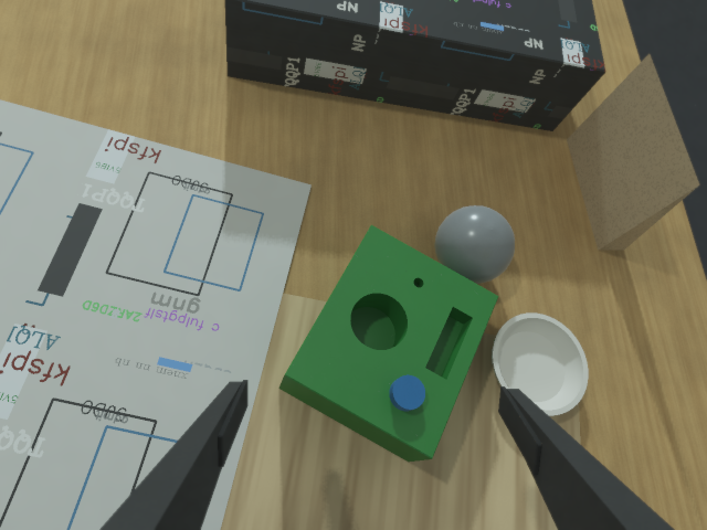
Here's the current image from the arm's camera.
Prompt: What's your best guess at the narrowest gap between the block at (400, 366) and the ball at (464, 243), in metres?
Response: 0.008

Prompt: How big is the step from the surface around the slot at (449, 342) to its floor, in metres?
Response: 0.012

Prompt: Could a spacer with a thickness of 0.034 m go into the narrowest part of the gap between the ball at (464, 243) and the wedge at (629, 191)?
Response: yep

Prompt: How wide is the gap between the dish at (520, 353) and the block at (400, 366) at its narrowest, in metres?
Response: 0.014

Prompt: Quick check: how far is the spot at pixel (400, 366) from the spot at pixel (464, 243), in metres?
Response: 0.074

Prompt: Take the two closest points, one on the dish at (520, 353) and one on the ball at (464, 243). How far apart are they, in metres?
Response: 0.023

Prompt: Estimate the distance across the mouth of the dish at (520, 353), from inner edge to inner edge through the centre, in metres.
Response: 0.049

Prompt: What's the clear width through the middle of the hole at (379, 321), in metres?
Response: 0.027

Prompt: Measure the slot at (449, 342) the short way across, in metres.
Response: 0.011

